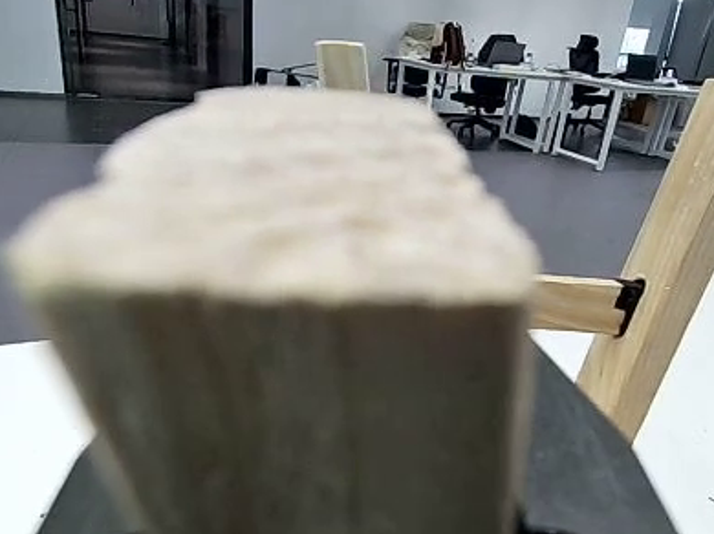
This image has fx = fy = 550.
**Where along the depth axis is point <368, 330>, counting from the camera? Use m.**
0.045m

**Where along the depth axis is point <6, 439>, counting from the camera? Use m.**
0.338m

**Where along the depth axis is point <423, 138>, counting from the camera? Use m.**
0.068m

**Where along the depth axis is point <372, 527>, counting from the camera? Use m.**
0.052m

**Where along the depth axis is point <149, 494>, counting from the camera? Use m.**
0.052m

